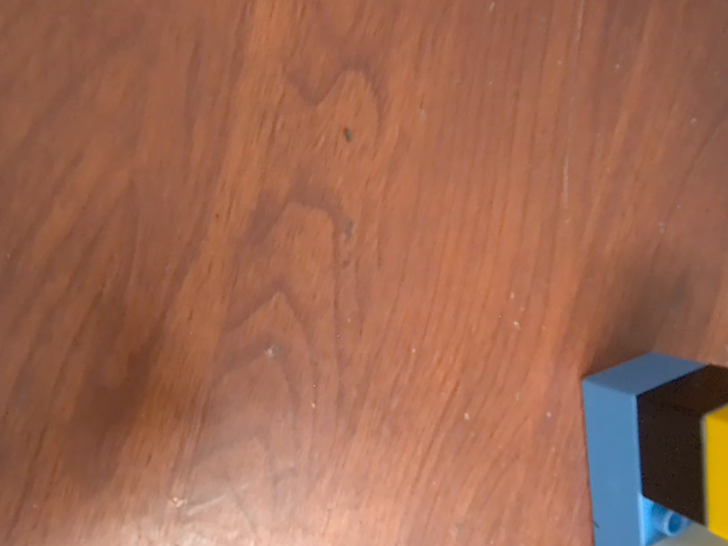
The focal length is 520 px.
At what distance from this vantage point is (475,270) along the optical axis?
0.155 meters

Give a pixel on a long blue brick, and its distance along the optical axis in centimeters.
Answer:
(610, 462), 17.1 centimeters

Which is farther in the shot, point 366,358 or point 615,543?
point 615,543

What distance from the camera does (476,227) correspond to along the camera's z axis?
0.154 metres

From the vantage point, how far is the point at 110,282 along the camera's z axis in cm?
11.2

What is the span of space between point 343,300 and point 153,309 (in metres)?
0.048

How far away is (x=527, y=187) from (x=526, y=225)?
1.0 centimetres

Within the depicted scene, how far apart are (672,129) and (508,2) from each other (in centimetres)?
7.0

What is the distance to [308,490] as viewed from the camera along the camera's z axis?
13.7 centimetres

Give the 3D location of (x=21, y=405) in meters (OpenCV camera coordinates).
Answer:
(-0.076, 0.027, 0.106)

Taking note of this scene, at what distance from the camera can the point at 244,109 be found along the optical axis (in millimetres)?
123

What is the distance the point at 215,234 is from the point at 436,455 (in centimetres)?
8.8

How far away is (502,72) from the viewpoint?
0.153 meters

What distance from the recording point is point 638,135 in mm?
177

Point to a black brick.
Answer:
(671, 444)

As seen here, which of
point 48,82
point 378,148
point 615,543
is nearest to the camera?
point 48,82

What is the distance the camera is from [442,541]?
0.158 metres

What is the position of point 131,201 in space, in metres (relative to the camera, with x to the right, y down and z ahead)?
(-0.053, -0.015, 0.113)

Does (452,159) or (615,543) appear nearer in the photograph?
(452,159)
